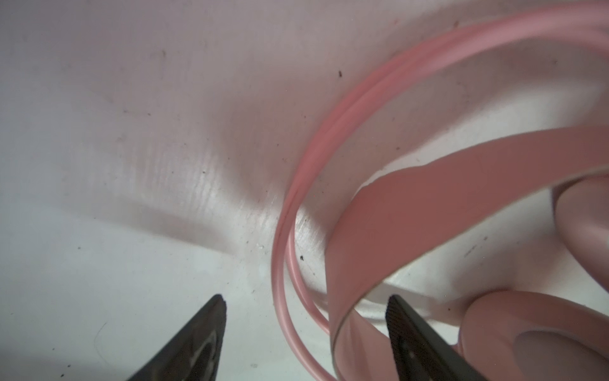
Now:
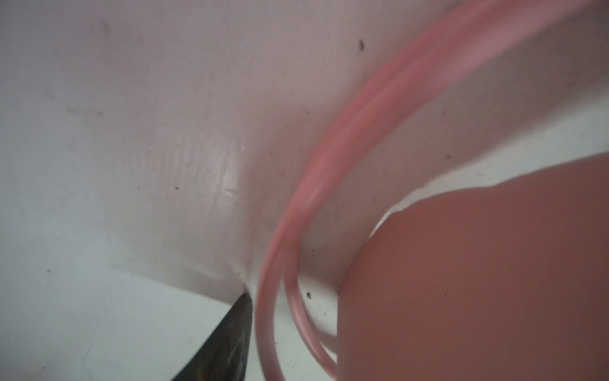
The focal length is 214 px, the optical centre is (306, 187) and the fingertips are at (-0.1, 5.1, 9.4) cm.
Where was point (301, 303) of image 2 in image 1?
[296, 264]
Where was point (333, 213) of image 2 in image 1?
[321, 190]
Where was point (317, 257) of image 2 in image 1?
[309, 224]
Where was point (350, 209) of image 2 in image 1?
[333, 186]
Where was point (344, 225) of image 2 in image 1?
[329, 198]
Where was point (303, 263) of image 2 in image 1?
[299, 229]
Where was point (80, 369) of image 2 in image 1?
[90, 346]
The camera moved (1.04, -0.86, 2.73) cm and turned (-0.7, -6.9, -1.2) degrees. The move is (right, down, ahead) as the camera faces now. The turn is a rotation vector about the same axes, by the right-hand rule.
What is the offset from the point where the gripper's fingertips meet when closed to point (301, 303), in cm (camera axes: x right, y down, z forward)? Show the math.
Match in image 1: (296, 264)
Lens distortion: small
Corrected for the turn = (296, 264) rotated by (0.7, 6.9, 1.2) degrees = (320, 261)
Shift in y = 261 - 303 = -42 px
Pixels from centre = 261 - 187 = 74 px
Depth = (focal length * move down - pixels from centre * move ahead) / shift = (214 * (-0.86) - 74 * 2.73) / (-42) = (-184.04 - 202.02) / (-42) = -386.06 / (-42) = 9.2 cm
Right of the camera: about -0.2 cm
Down from the camera: about 4.7 cm
Offset = (right, down, depth) - fingertips = (-0.2, 4.7, 9.2) - (-0.1, 5.1, 9.4) = (-0.1, -0.4, -0.2) cm
Would the fingertips close on that exact spot? yes
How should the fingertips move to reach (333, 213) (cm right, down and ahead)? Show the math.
Match in image 1: (321, 190)
Lens distortion: small
Corrected for the turn = (321, 190) rotated by (0.7, 6.9, 1.2) degrees = (347, 188)
Shift in y = 188 - 213 = -25 px
Pixels from centre = 188 - 187 = 1 px
Depth = (focal length * move down - pixels from centre * move ahead) / shift = (214 * (-0.86) - 1 * 2.73) / (-25) = (-184.04 - 2.73) / (-25) = -186.77 / (-25) = 7.5 cm
Right of the camera = (x - centre x) * depth / focal length = (333 - 306) * 7.5 / 214 = 0.9 cm
Down from the camera = (y - centre y) * depth / focal length = (213 - 187) * 7.5 / 214 = 0.9 cm
Offset = (right, down, depth) - fingertips = (0.9, 0.9, 7.5) - (-0.1, 5.1, 9.4) = (1.0, -4.2, -1.9) cm
Would the fingertips close on that exact spot? no
